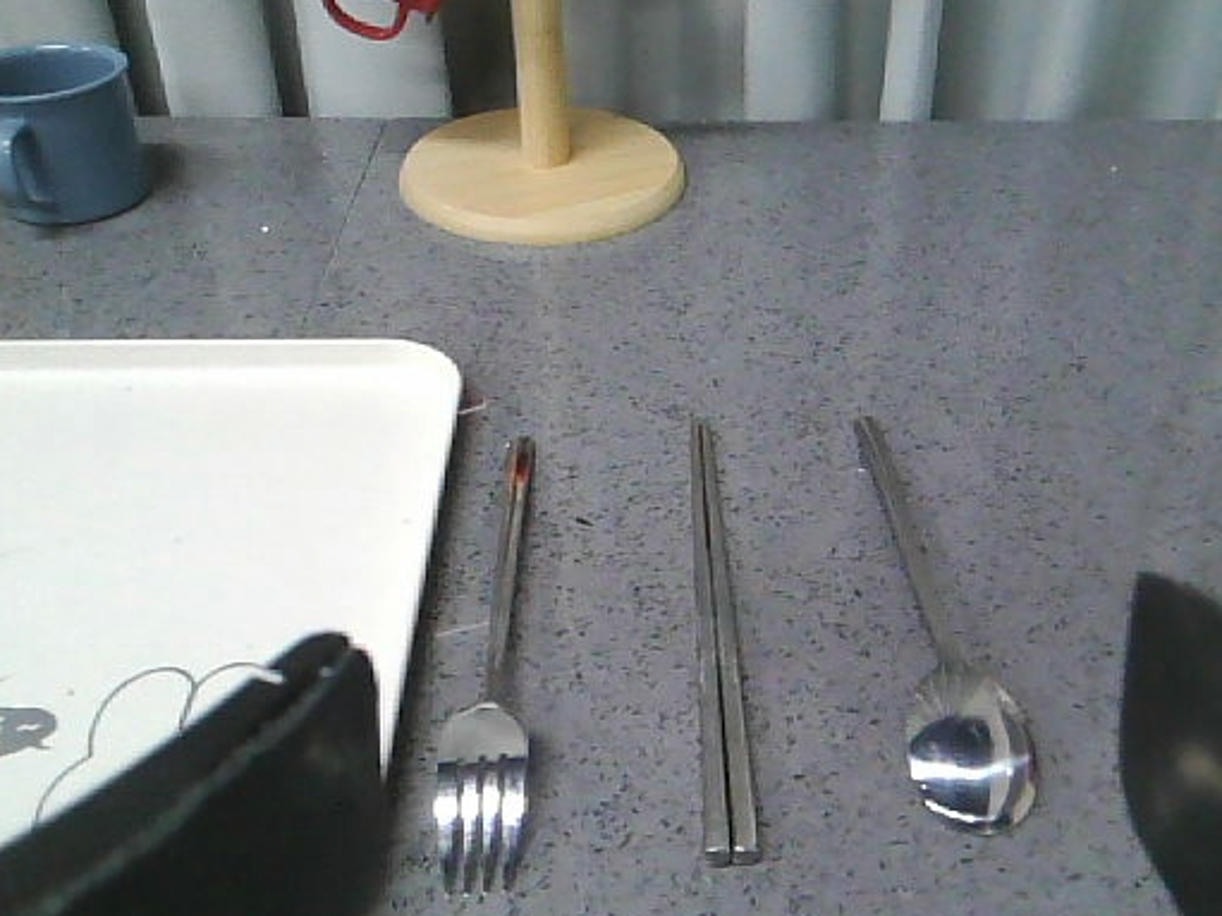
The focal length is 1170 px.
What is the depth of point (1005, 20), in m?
0.719
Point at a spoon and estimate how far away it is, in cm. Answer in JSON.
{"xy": [969, 737], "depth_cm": 34.2}
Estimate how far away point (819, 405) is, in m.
0.478
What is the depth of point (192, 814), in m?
0.081
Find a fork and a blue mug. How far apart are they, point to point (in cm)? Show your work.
Fork: pixel (481, 759), depth ≈ 32.8 cm
Blue mug: pixel (56, 101), depth ≈ 53.9 cm
Difference in the image plane ≈ 33.2 cm
Depth difference = 53.9 - 32.8 = 21.1 cm
Distance = √(difference in the image plane² + depth difference²) = √(33.2² + 21.1²) = 39.3 cm
